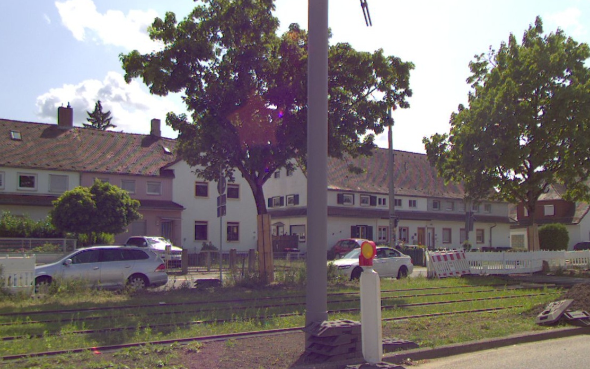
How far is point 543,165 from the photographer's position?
27.8m

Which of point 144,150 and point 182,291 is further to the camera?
point 144,150

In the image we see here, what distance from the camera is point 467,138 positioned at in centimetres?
2475

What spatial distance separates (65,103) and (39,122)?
87.7 inches

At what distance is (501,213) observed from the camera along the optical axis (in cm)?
5621

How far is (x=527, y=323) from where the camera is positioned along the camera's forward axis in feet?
30.1

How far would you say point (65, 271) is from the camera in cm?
1378

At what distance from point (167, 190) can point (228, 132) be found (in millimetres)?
20153

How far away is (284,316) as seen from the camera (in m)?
9.87

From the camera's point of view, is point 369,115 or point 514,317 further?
point 369,115

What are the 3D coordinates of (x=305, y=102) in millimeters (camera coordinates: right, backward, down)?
(122, -7045, -1040)

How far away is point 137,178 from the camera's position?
110 feet

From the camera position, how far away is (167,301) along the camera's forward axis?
1181 centimetres

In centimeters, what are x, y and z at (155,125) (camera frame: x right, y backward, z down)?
(-1057, -3893, -425)

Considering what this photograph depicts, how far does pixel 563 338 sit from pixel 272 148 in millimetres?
10007

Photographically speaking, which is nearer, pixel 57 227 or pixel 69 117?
pixel 57 227

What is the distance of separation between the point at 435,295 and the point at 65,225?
638 inches

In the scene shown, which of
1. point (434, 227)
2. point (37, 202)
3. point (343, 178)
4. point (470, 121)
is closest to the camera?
point (470, 121)

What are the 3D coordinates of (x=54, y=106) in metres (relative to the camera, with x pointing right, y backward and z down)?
(-16.47, -35.00, -5.16)

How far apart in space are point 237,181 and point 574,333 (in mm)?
30374

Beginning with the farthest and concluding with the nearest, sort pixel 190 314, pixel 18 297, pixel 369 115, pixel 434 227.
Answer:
pixel 434 227 > pixel 369 115 > pixel 18 297 > pixel 190 314

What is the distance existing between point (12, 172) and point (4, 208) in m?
4.48

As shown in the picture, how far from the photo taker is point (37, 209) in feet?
96.8
